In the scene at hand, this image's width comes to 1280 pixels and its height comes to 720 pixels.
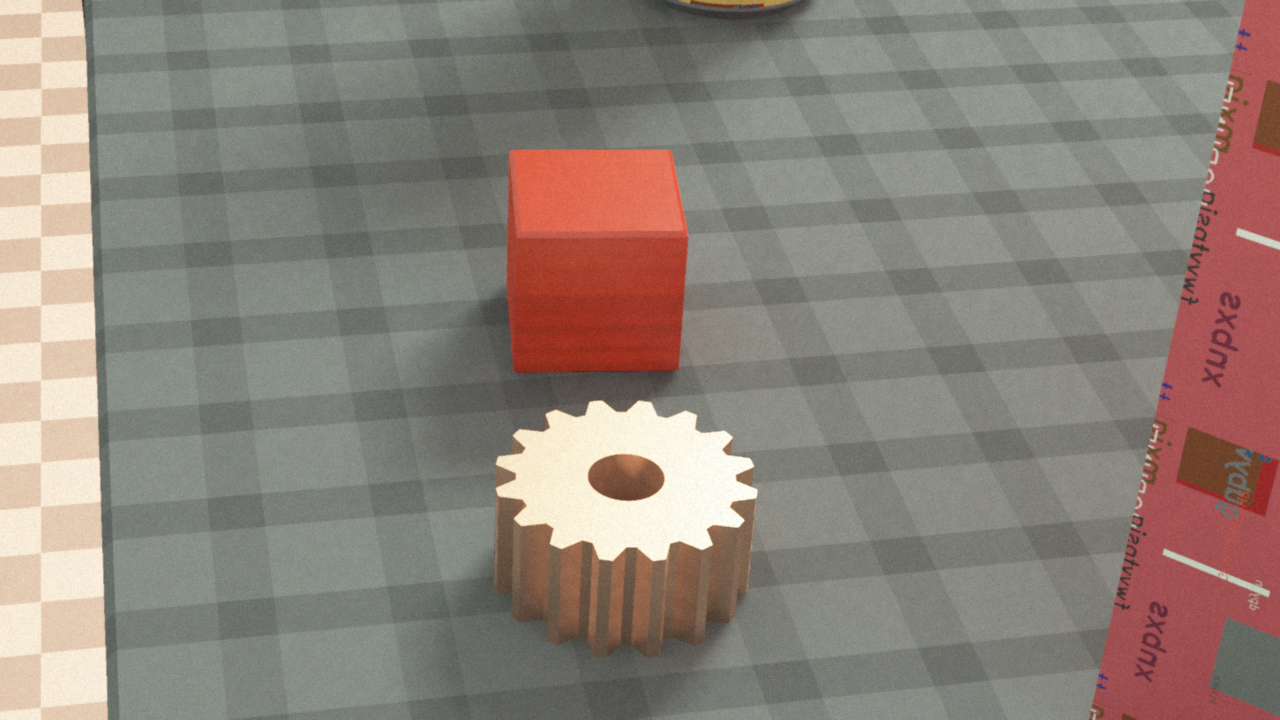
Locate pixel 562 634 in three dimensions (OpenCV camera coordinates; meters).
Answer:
(-0.013, 0.046, 0.395)

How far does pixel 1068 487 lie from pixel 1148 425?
2.8cm

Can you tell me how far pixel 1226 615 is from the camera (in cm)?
35.8

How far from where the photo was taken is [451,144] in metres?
0.534

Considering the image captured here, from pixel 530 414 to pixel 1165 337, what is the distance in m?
0.134

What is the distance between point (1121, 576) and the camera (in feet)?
1.200

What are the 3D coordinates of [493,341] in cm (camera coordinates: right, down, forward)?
(-2.9, -0.4, 47.0)

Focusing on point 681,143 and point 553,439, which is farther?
point 681,143

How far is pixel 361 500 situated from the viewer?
1.397 ft

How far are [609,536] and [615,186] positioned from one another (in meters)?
0.095

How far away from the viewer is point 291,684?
38.5cm

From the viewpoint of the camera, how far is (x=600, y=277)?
1.473ft

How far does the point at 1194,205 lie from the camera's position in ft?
1.732

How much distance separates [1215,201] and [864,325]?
0.160 meters

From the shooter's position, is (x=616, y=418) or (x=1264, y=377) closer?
(x=1264, y=377)

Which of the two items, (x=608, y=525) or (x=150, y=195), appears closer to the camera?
(x=608, y=525)

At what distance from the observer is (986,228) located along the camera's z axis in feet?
1.690
